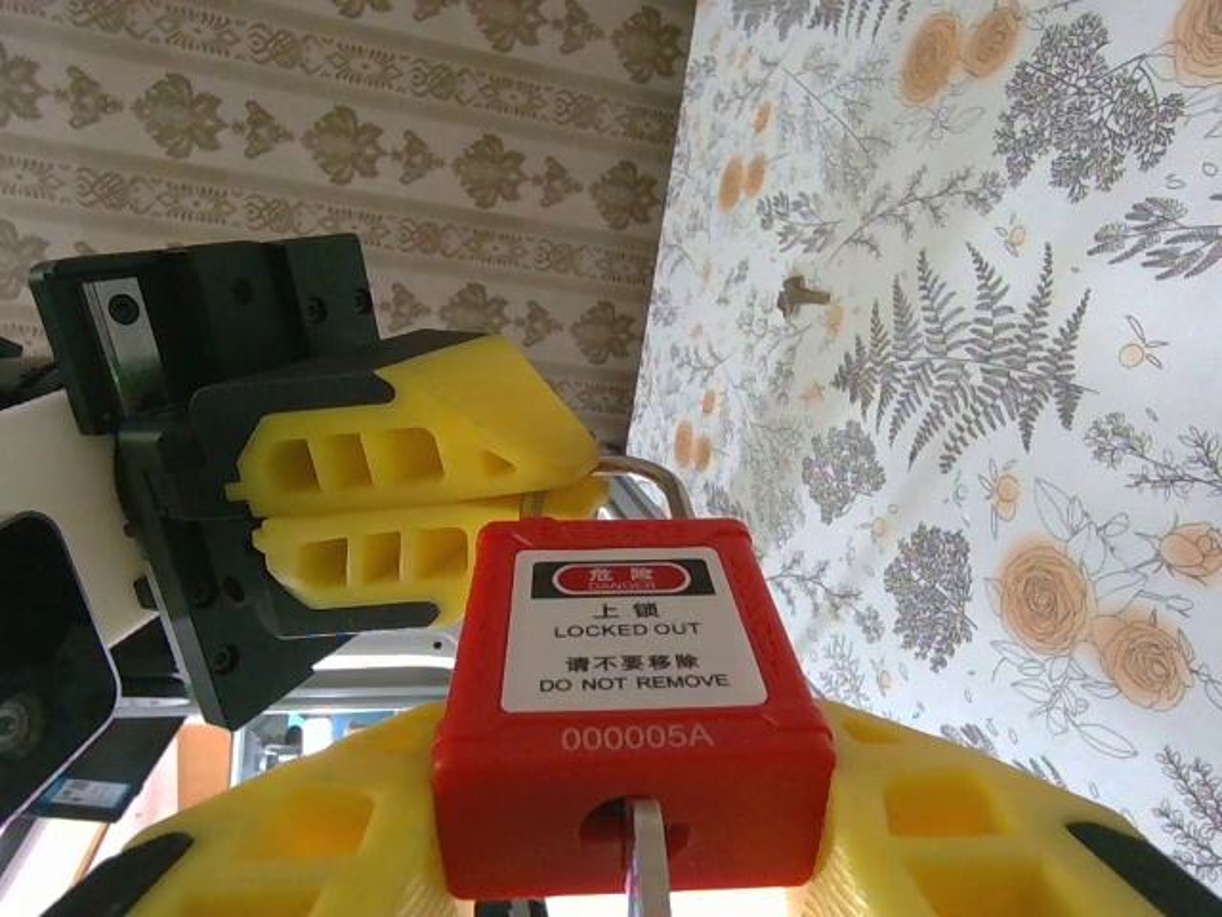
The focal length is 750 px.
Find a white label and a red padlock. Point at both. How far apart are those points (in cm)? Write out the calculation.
White label: pixel (634, 629), depth: about 8.5 cm
Red padlock: pixel (625, 669), depth: about 7.9 cm
Offset across the image: about 0.3 cm
Depth offset = 8.5 - 7.9 = 0.6 cm
Distance = sqrt(offset across the image^2 + depth offset^2) = sqrt(0.3^2 + 0.6^2) = 0.7 cm
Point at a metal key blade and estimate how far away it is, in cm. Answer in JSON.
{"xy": [646, 883], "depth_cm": 6.7}
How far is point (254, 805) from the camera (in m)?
0.067
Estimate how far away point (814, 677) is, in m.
0.408
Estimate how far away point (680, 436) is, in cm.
62.1
